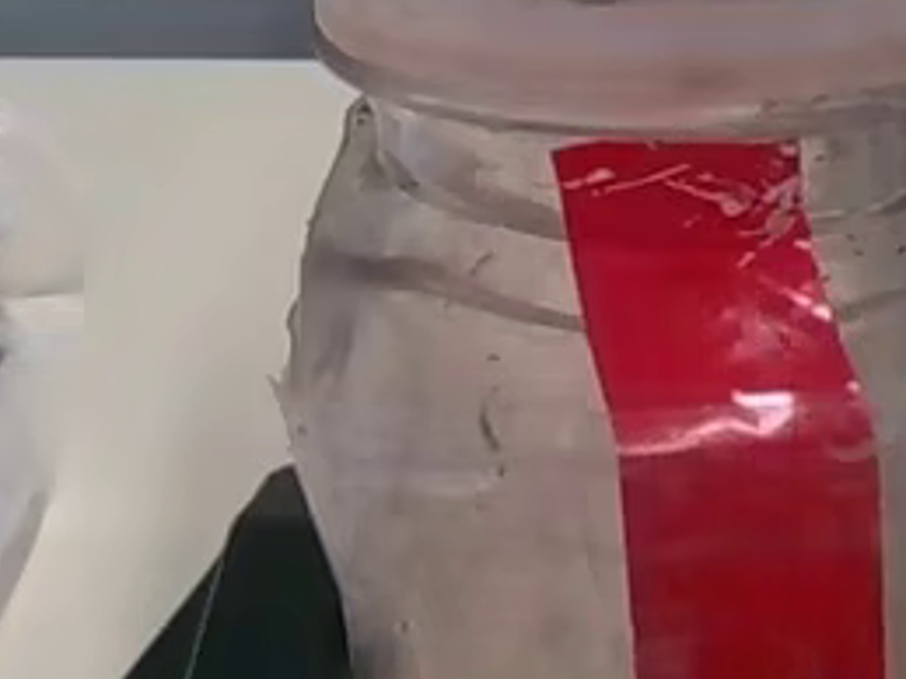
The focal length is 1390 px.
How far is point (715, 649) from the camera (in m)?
0.060
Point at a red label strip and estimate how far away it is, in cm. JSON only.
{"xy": [725, 561], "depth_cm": 5.9}
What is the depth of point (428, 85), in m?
0.061
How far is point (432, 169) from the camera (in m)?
0.064
